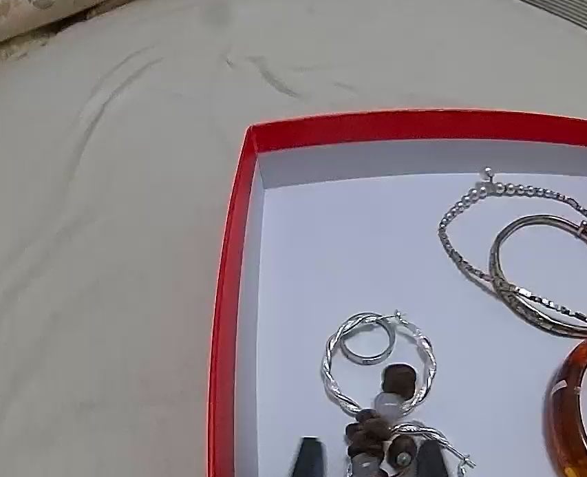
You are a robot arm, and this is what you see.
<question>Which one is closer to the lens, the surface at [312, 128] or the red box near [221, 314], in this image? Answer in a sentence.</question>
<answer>I'd say the red box near [221, 314].</answer>
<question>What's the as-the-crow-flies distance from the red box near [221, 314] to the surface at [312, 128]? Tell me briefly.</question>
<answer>Just about 4.3 inches.</answer>
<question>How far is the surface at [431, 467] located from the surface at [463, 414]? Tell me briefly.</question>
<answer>About 1.6 inches.</answer>
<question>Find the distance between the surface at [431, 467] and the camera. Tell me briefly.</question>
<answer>3.5 inches or so.</answer>
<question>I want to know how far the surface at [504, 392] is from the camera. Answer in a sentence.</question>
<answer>I'd say 4.9 inches.</answer>
